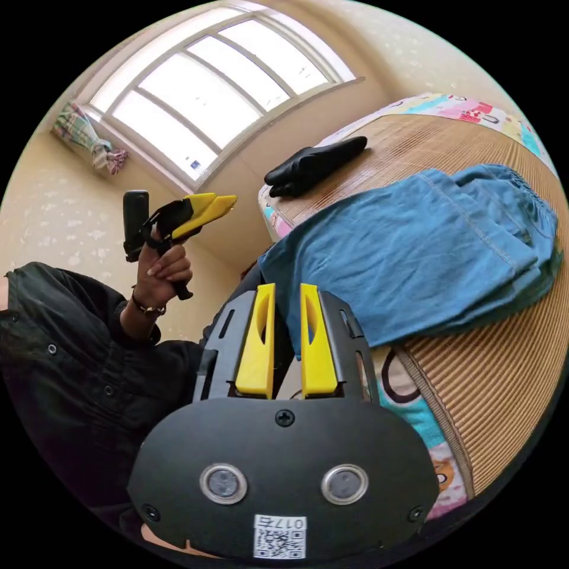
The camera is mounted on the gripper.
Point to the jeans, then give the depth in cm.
x=427, y=249, 14.1 centimetres
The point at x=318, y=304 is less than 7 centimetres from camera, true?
No
